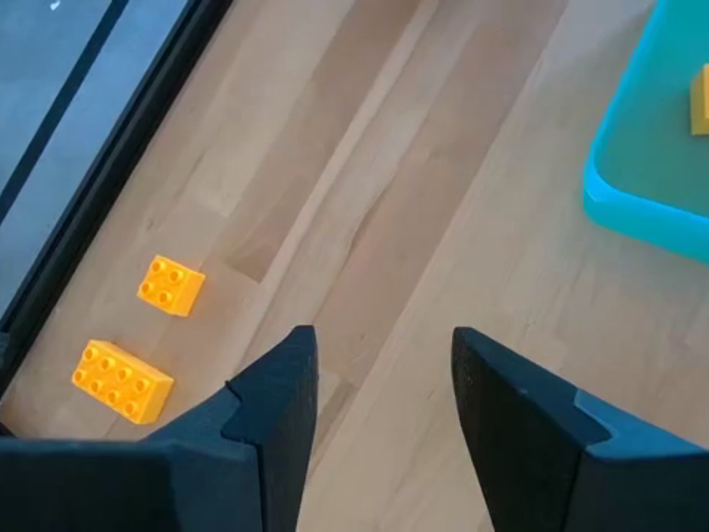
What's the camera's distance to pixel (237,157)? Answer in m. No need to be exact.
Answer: The camera is 0.35 metres from pixel (237,157).
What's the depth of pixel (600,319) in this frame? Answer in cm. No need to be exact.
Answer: Roughly 27 centimetres from the viewpoint.
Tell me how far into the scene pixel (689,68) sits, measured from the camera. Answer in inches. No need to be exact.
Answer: It's 11 inches away.
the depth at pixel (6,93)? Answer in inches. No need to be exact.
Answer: I'd estimate 62 inches.
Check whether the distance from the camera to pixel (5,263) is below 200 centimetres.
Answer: yes
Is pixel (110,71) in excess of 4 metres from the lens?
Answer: no
